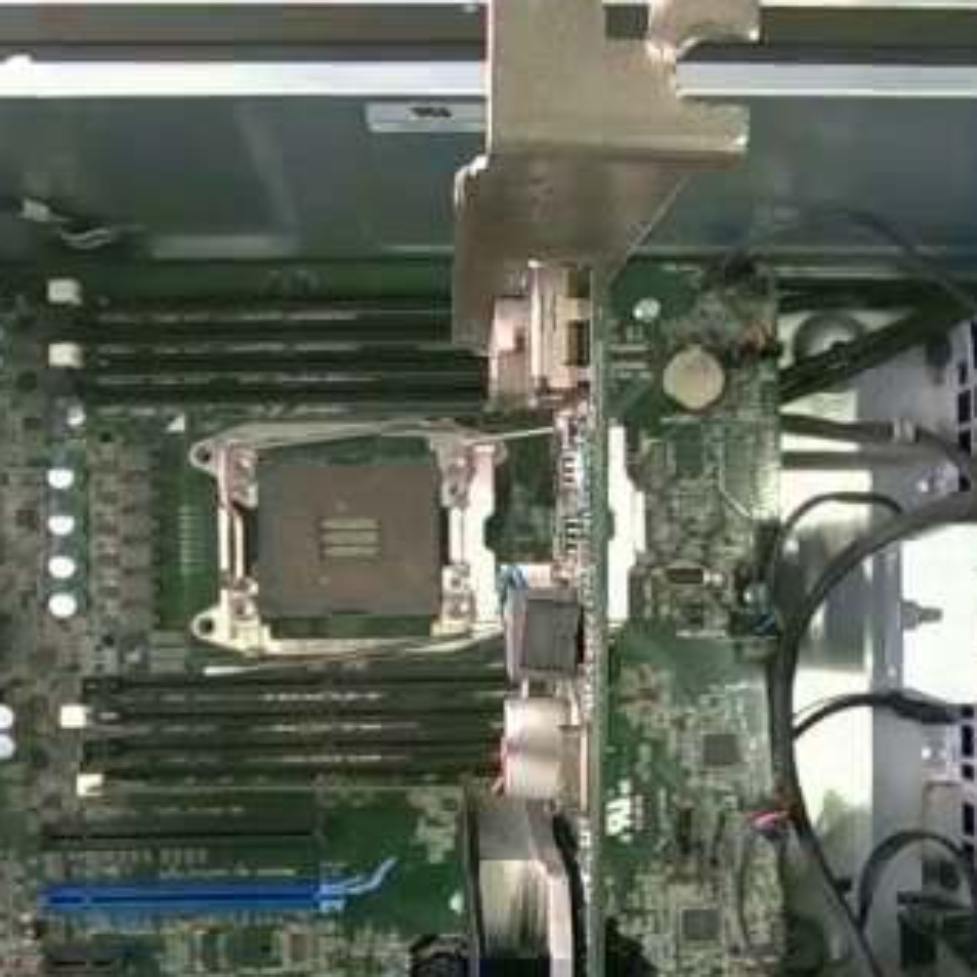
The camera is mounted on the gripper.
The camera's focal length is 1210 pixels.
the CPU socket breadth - 0.086 m
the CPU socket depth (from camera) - 0.396 m
